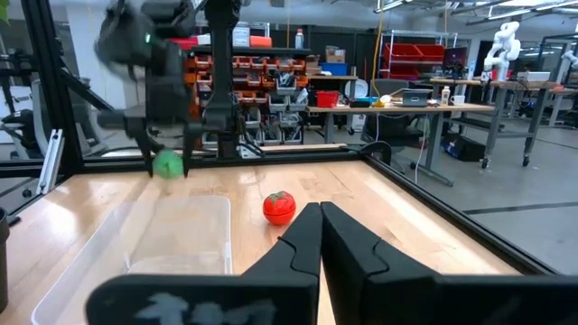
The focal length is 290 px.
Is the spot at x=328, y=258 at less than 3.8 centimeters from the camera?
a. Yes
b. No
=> b
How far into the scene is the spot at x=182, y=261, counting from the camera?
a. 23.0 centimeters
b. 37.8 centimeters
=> b
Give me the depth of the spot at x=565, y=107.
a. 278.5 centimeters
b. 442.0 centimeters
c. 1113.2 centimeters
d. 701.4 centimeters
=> b
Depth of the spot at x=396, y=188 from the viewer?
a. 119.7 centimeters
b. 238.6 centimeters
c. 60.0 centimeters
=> c
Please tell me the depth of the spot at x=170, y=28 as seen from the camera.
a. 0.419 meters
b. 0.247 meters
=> a
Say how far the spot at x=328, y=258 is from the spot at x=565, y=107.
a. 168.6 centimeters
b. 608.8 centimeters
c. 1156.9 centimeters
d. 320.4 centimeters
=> b
